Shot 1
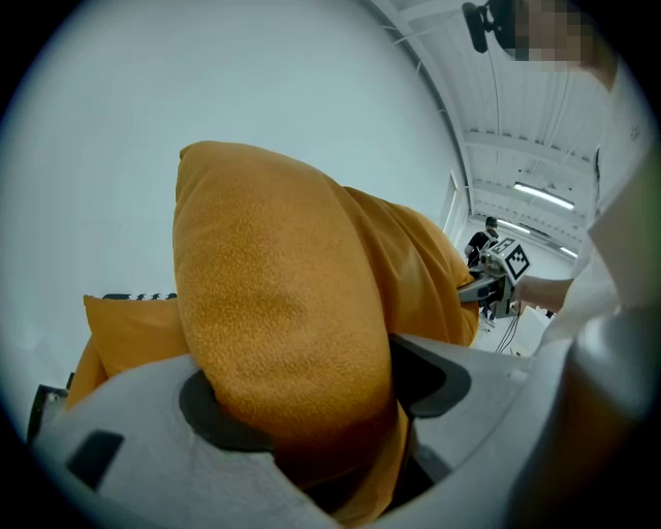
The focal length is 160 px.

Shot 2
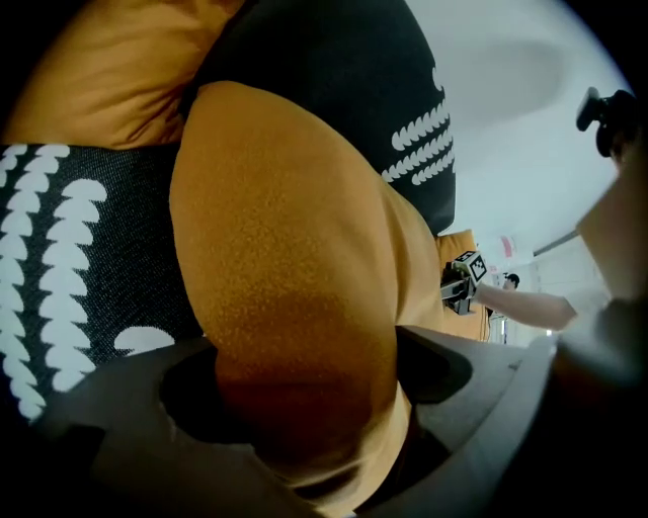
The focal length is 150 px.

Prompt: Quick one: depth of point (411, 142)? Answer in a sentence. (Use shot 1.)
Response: It's roughly 1.079 meters from the lens.

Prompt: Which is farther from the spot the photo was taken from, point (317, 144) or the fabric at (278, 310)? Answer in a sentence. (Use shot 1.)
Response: My answer is point (317, 144).

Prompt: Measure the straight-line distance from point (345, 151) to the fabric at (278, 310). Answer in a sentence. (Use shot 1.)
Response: It's about 0.951 meters.

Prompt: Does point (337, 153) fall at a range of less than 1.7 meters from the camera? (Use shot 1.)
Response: Yes

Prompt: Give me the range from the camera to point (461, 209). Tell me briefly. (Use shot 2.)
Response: About 0.596 meters from the camera.

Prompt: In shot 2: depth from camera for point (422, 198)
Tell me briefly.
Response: Approximately 0.401 meters.

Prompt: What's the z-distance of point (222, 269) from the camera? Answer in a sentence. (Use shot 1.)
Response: It's roughly 0.054 meters from the lens.

